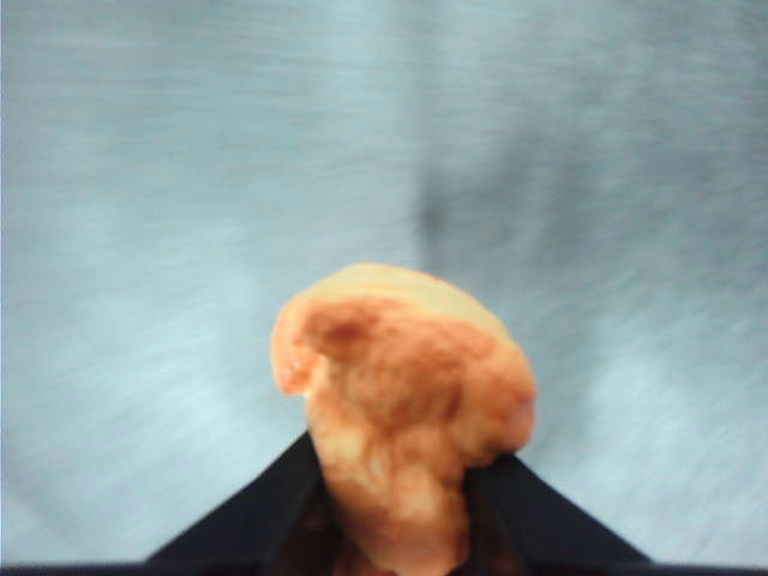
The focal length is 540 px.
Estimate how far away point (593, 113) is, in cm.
14.3
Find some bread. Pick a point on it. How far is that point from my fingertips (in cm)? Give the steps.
Where the fingertips would meet: at (397, 416), depth ≈ 12.3 cm
Bread: at (414, 381), depth ≈ 8.3 cm
Ahead = object depth - fingertip depth = 8.3 - 12.3 = -4.0 cm
Right of the fingertips ≈ 0.2 cm
Down from the fingertips ≈ -1.5 cm
Distance = √(ahead² + right² + down²) = √((-4.0)² + 0.2² + (-1.5)²) = 4.3 cm
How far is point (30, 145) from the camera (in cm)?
19.4
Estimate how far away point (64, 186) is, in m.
0.194
